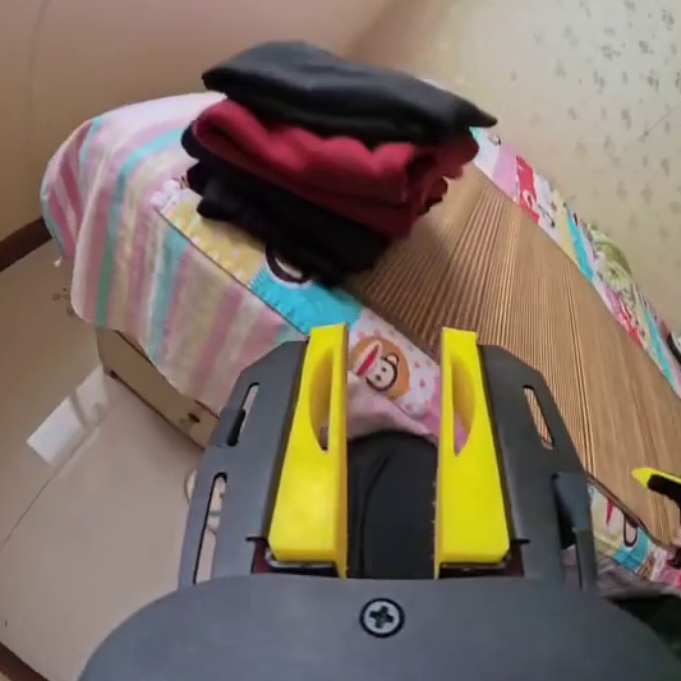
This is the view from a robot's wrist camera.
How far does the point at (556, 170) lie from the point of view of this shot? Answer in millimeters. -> 1696 millimeters.
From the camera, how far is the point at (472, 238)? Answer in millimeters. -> 795 millimeters.
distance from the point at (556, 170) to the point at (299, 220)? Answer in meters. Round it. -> 1.97 meters.
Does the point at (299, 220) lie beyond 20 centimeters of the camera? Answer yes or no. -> Yes.
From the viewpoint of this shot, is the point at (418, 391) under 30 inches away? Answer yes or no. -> Yes.
